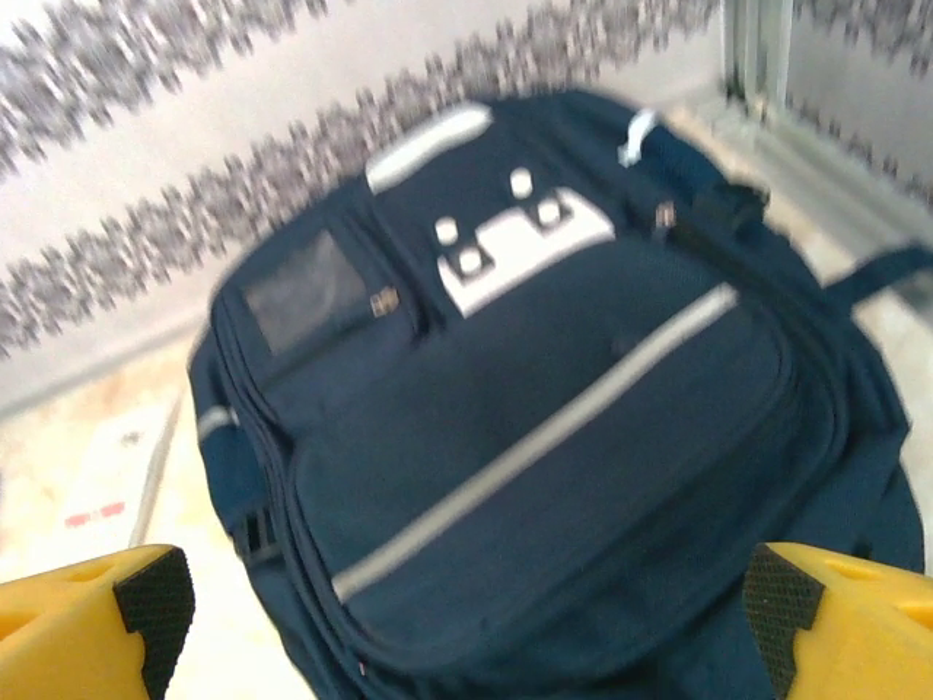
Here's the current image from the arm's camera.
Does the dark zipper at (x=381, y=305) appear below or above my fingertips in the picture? The dark zipper at (x=381, y=305) appears above the fingertips in the picture.
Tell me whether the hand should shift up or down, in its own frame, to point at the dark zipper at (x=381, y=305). Move the gripper down.
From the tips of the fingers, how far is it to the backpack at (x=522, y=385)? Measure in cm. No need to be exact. About 19 centimetres from the backpack at (x=522, y=385).
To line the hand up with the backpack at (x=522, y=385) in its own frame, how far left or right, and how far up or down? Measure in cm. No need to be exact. You'd move 3 centimetres to the right and 6 centimetres down.
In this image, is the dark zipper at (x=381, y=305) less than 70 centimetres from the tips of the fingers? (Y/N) Y
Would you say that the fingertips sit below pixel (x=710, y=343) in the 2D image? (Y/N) Y.
